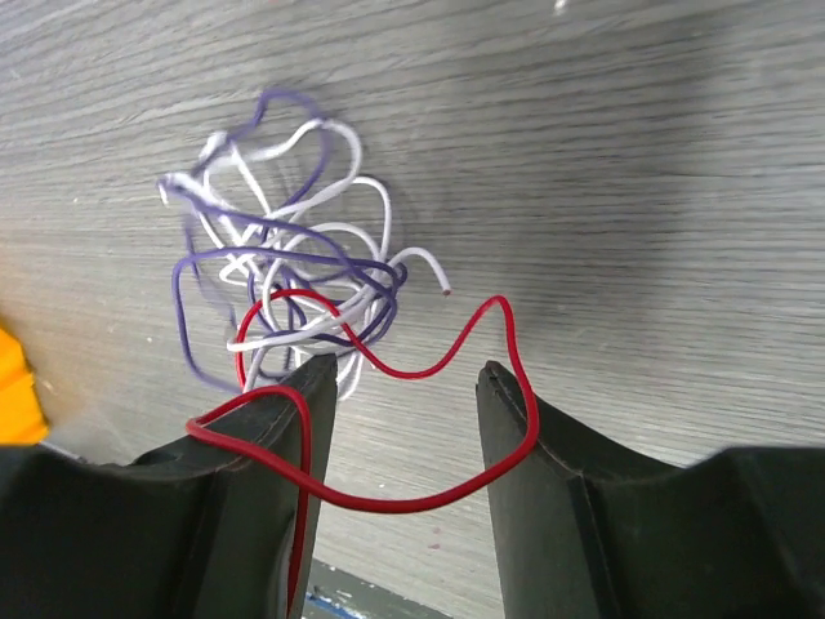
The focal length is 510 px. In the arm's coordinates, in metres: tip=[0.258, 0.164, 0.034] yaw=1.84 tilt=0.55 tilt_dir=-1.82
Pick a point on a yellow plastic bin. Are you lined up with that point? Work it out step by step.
Yellow plastic bin: at (23, 426)
Spot straight below the gripper: (437, 331)
Offset right in the picture ~ -0.367 m
Offset up in the picture ~ -0.221 m
Picture right, in the arm's axes = (cos(yaw), sin(yaw)) = (cos(1.84), sin(1.84)) = (-0.266, 0.964)
Picture up, in the arm's axes = (-sin(yaw), cos(yaw)) = (-0.964, -0.266)
Move = offset right * picture right + offset up * picture up = -0.367 * (-0.266, 0.964) + (-0.221) * (-0.964, -0.266) = (0.311, -0.295) m
Target = tip + move = (0.258, 0.164) + (0.311, -0.295) = (0.569, -0.131) m
Distance to move = sqrt(0.311**2 + (-0.295)**2) = 0.429 m
Lined up (within 0.02 m)? 0.429 >= 0.02, so no
